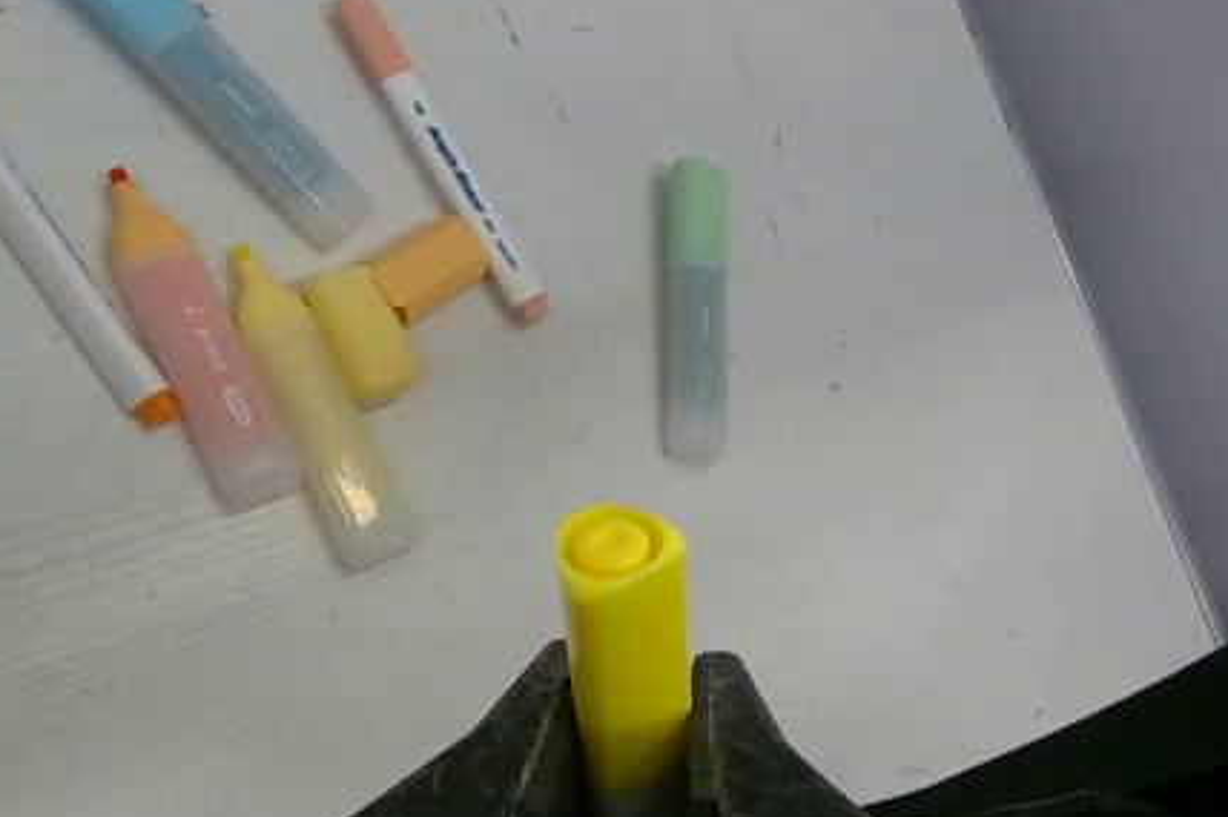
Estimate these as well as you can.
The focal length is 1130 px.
Input: How wide must the gripper open to fit around the yellow-capped marker near x=615, y=551? Report lengths in centimeters. Just the number.
Output: 1.2
Input: Distance from camera: which is greater, the teal-capped pen near x=698, y=184 or the yellow-capped marker near x=615, y=551?
Output: teal-capped pen
